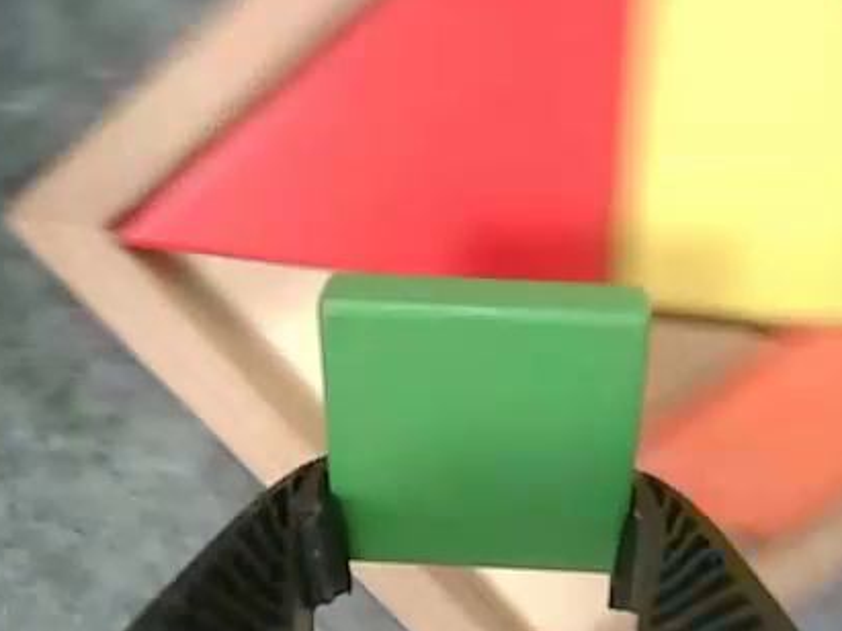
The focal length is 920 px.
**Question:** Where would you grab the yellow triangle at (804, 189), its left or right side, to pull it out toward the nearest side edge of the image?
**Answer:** Right

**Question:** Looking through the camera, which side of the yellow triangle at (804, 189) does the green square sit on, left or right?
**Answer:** Left

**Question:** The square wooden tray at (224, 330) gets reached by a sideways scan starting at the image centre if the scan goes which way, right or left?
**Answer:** Left

